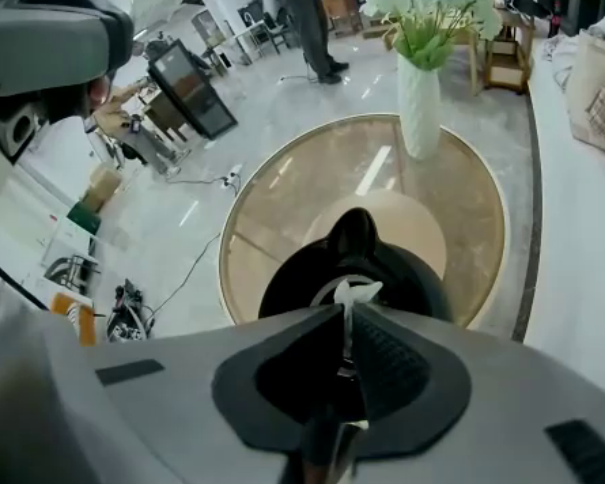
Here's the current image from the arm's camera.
Prompt: Could you check which is nearer to the camera, the point at column 253, row 166 or the point at column 339, row 174? Use a full sentence.
Response: Looking at the point at column 253, row 166 and the point at column 339, row 174, what sits nearer the lens is the point at column 339, row 174.

Prompt: Which is the closer of the two, the point at column 307, row 52 or the round counter located at column 475, row 218? Use a full sentence.
Response: Of the round counter located at column 475, row 218 and the point at column 307, row 52, the one nearer the lens is the round counter located at column 475, row 218.

Prompt: Locate a flower vase with one point.
Response: column 420, row 123

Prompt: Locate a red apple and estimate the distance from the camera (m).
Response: I can't see the red apple here.

Prompt: Quick check: how far is the point at column 227, row 181 from the point at column 197, row 283? (in m) Use a full sentence.
Response: The direct distance between the point at column 227, row 181 and the point at column 197, row 283 works out to 0.76 meters.

